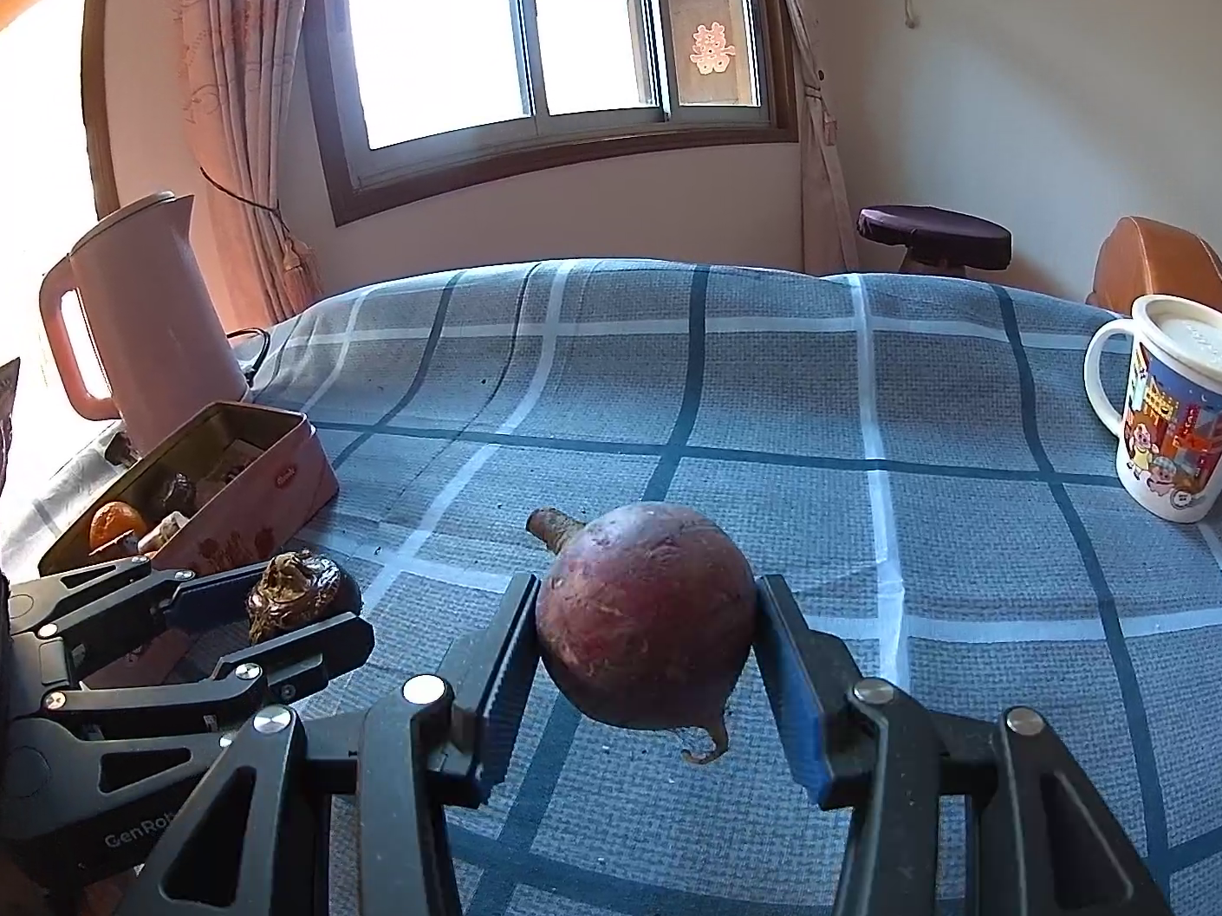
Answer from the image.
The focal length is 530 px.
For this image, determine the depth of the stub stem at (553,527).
12.7 centimeters

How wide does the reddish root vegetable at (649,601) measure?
4.1 centimeters

